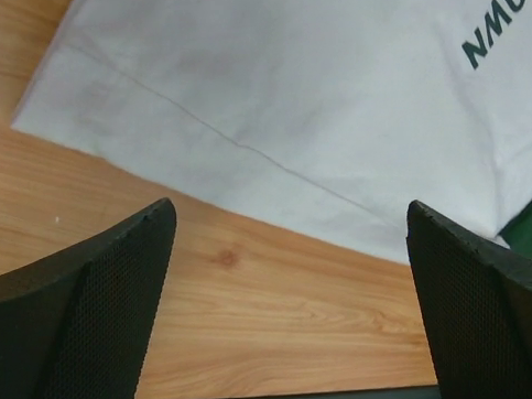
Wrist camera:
Operator: What is the Euclidean distance from the gripper fingertips to the white cloth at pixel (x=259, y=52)?
[A] 8.7 cm [B] 17.4 cm [C] 4.4 cm
Robot: [A] 8.7 cm
